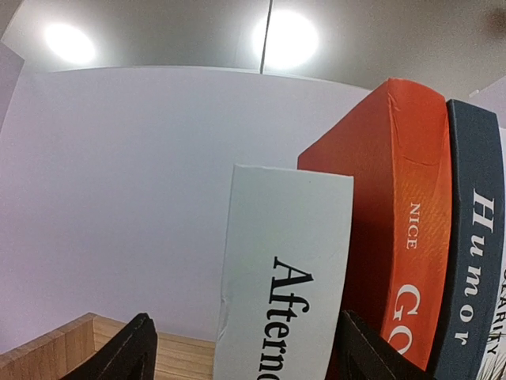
Q1. If you cut out the white book at [288, 229] and the red book at [390, 142] and pasted them in a row reversing their left-to-right order, which would be leftmost, the red book at [390, 142] or the white book at [288, 229]?
A1. the red book

Q2. Suppose a robot labels objects in order along a horizontal pass, and the red book at [390, 142] gets an earlier label than the white book at [288, 229]. Did it start at the left or right?
A2. right

